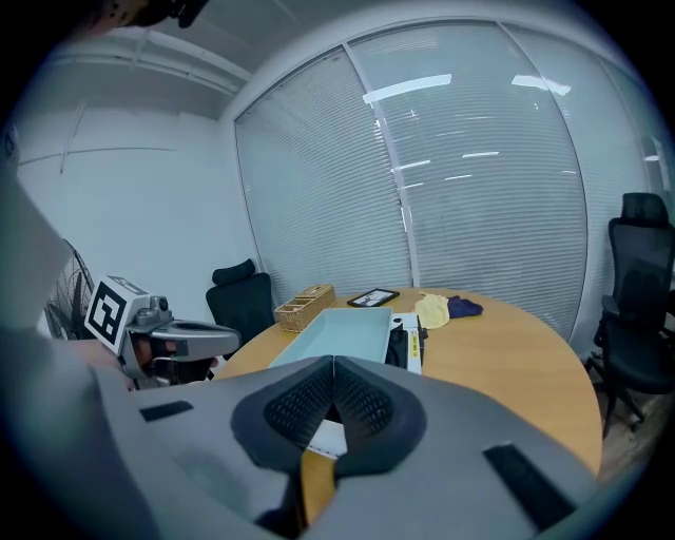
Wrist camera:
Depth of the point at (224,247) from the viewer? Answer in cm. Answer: About 103.2 centimetres.
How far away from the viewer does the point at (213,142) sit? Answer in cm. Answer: About 94.7 centimetres.
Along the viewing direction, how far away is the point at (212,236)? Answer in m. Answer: About 0.964 metres.
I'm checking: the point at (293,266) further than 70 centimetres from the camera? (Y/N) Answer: Y.
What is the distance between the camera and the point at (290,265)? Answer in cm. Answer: About 108.5 centimetres.
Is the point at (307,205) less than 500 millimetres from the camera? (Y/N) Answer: N.
